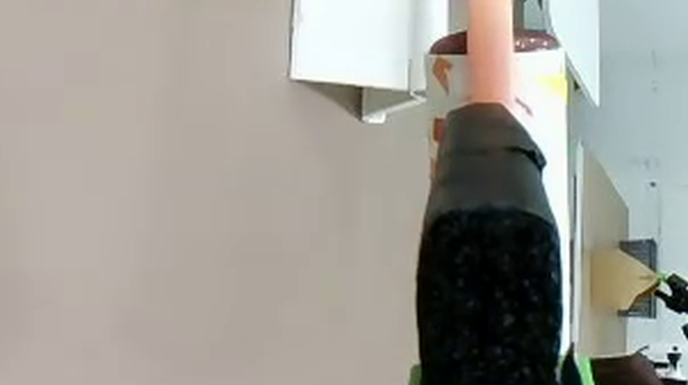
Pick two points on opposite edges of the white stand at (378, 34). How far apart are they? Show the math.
True span ~ 10.4 cm
Endpoints: (291, 32), (437, 37)
Span in the image = sqrt((437 - 291)**2 + (37 - 32)**2) = 146 px
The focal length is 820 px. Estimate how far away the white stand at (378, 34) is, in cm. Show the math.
Distance from the camera = focal length * true span / span in the image = 820 * 10.4 / 146 = 58.4 cm
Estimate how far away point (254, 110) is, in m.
0.52
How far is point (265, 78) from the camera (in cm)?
53.0
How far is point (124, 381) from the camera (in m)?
0.39
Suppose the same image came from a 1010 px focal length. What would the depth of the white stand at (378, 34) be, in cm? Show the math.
Distance from the camera = focal length * true span / span in the image = 1010 * 10.4 / 146 = 71.9 cm
